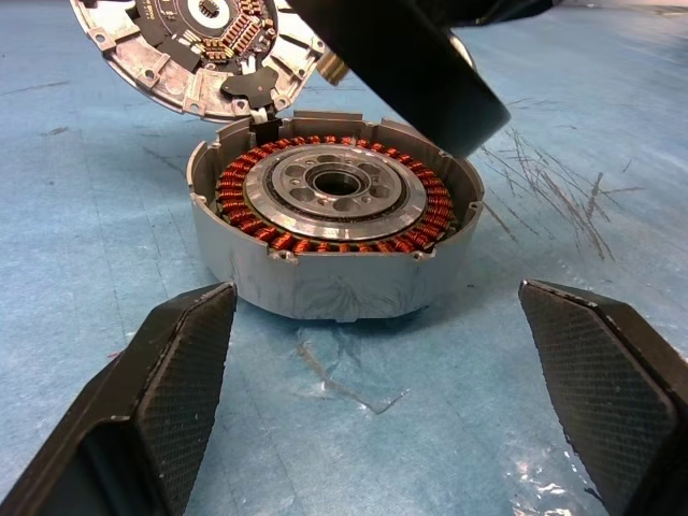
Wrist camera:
How far apart are the point at (17, 116) and the motor housing @ (337, 227) in real space, point to point?
roughly 7.9 inches

Report the depth value at the motor housing @ (337, 227).
roughly 4.9 inches

Check whether the distance from the camera to the point at (330, 24) exceeds 4.4 inches. Return a boolean.
false

From the camera, how far is the point at (538, 48)?
roughly 18.8 inches

Camera-to-point at (227, 170) range?
roughly 5.7 inches

